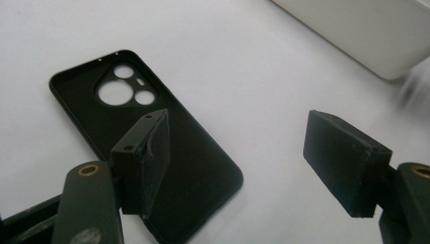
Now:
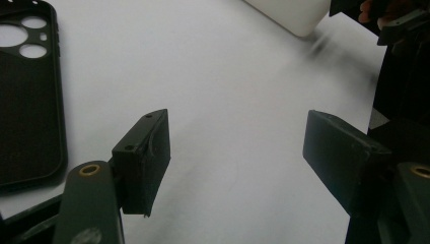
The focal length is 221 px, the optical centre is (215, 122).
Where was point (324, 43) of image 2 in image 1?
[413, 85]
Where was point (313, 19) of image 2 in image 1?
[409, 64]
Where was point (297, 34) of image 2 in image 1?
[383, 76]
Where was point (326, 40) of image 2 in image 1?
[415, 81]
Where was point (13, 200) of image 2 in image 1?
out of view
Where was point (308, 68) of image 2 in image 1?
[399, 119]
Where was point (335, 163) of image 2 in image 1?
on the gripper
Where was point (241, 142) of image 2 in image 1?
[337, 215]
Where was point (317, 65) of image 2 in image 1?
[409, 115]
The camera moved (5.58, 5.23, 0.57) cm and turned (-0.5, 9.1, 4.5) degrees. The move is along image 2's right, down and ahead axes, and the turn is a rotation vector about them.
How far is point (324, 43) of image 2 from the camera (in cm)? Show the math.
Same point in image 1: (413, 85)
Lens distortion: small
Without the rotation = (413, 85) rotated by (0.5, -9.1, -4.5) degrees = (354, 75)
Disparity in y = 75 - 43 = 32 px
Pixels from centre = 75 - 122 = -47 px
Depth = (focal length * move down - pixels from centre * move ahead) / disparity = (221 * 5.23 - (-47) * 0.57) / 32 = (1155.83 - (-26.79)) / 32 = 1182.62 / 32 = 37.0 cm
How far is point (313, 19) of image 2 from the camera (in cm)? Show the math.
Same point in image 1: (409, 64)
Lens distortion: small
Without the rotation = (409, 64) rotated by (0.5, -9.1, -4.5) degrees = (350, 56)
Disparity in x = 350 - 313 = 37 px
Pixels from centre = 350 - 215 = 135 px
Depth = (focal length * move right - pixels from centre * move ahead) / disparity = (221 * 5.58 - 135 * 0.57) / 37 = (1233.18 - 76.95) / 37 = 1156.23 / 37 = 31.2 cm
